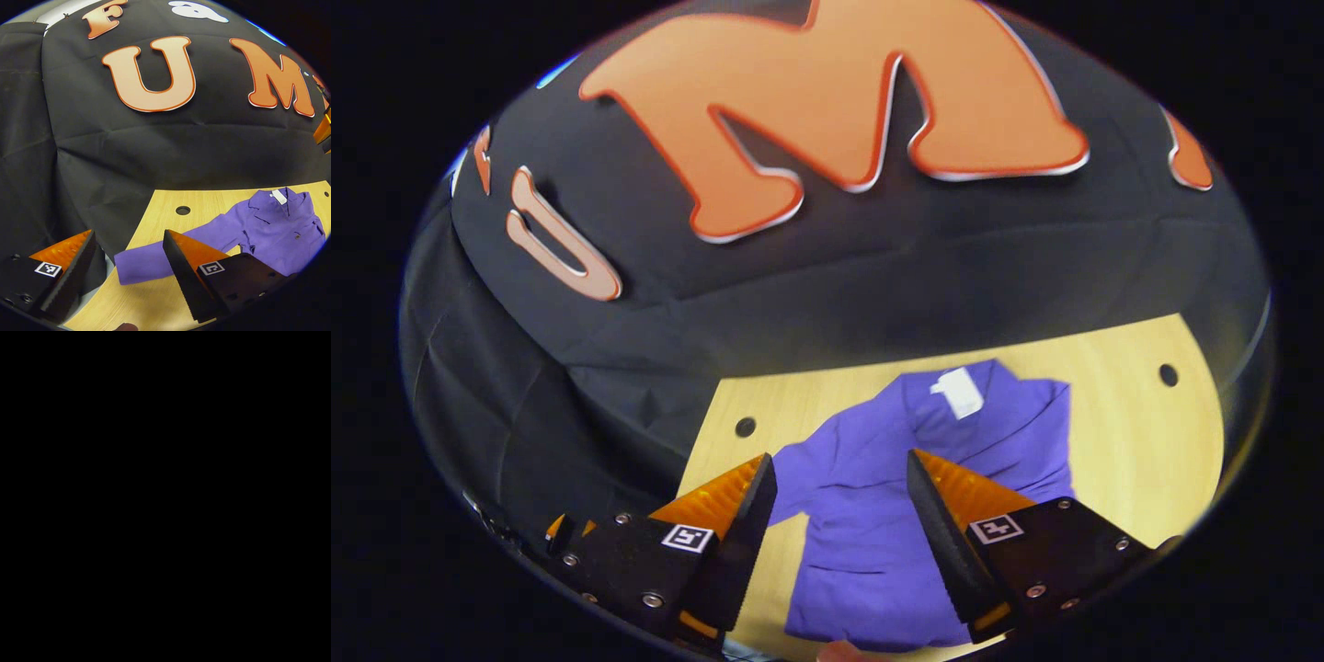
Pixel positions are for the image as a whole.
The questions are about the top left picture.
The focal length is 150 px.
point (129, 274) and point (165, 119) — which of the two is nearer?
point (129, 274)

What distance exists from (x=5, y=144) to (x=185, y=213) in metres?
0.709

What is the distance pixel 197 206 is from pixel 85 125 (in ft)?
1.899

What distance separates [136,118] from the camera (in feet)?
1.618

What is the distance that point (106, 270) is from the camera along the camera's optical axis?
711 millimetres

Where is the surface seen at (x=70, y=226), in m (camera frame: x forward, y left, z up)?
(0.560, 0.454, -0.356)

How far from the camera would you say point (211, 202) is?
1.843 ft

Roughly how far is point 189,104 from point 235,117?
0.167 meters

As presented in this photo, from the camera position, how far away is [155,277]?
264 millimetres

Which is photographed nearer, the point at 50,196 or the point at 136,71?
the point at 136,71

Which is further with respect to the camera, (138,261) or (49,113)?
(49,113)

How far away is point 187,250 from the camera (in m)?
0.105

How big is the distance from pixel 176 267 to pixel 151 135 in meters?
0.486

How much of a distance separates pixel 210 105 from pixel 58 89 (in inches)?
23.53

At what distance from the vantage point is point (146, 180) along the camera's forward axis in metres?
0.658

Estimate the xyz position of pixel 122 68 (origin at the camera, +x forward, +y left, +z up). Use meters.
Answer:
(0.385, 0.118, 0.381)

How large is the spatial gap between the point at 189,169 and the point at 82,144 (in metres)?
0.466

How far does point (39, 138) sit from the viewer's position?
16.43 inches

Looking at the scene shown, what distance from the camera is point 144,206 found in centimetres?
70.4

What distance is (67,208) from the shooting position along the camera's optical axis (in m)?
0.557

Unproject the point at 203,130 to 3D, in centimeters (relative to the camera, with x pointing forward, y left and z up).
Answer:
(49.3, -13.7, 13.5)
